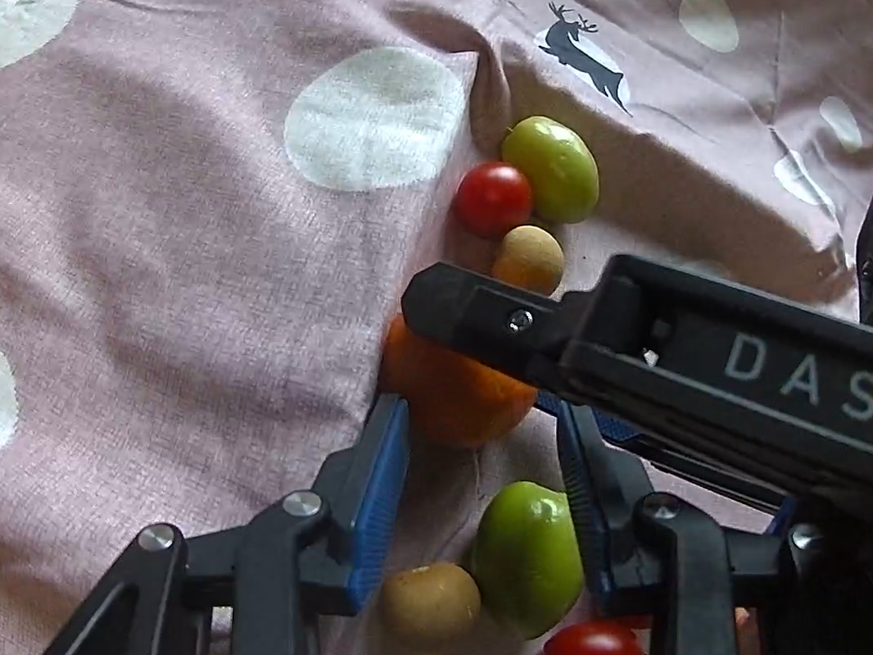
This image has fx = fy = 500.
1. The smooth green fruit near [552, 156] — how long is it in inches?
I'd put the smooth green fruit near [552, 156] at 1.8 inches.
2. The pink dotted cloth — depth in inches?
It's 5.3 inches away.
